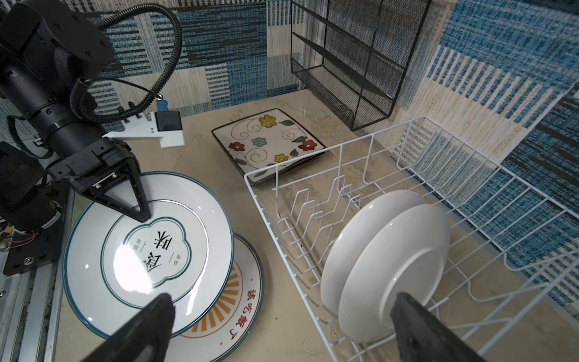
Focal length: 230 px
Tell me how far into the scene the point at 116,276 sits, measured from the camera. (Unit: m) A rough figure will do. Tell me briefly. 0.29 m from the camera.
Please report the distance between the lens and the point at 395,169. (Unit: m) A rough figure will do. Tell me briefly. 0.58 m or so.
Could you work out the distance between the point at 421,262 and the point at 423,145 (m)? A rough figure will do. Tell me briefly. About 0.37 m.
The point at 286,27 further away than the point at 474,164? yep
